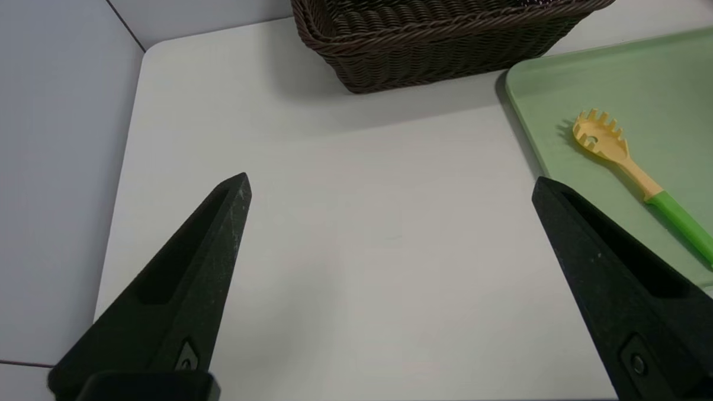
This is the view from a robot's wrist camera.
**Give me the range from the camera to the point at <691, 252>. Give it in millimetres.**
306 millimetres.

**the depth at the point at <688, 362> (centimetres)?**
Its depth is about 6.3 centimetres.

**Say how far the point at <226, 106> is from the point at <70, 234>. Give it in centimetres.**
About 20.4 centimetres apart.

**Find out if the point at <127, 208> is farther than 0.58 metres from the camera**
No.

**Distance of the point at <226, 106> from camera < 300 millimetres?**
No.

